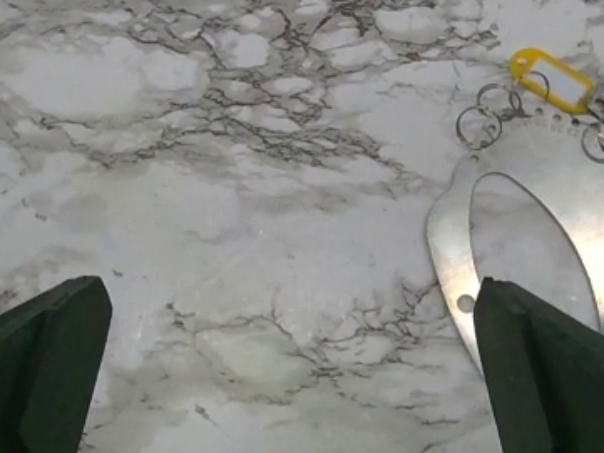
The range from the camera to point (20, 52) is 38 cm.
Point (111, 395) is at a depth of 33 cm.
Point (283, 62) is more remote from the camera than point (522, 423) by 24 cm.
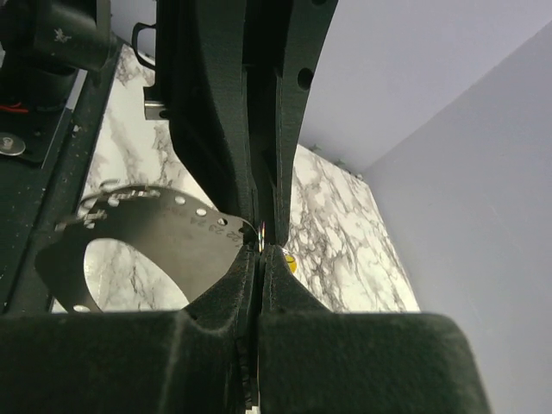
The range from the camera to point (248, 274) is 10 cm.
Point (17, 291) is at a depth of 28 cm.
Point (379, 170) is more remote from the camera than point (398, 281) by 22 cm.
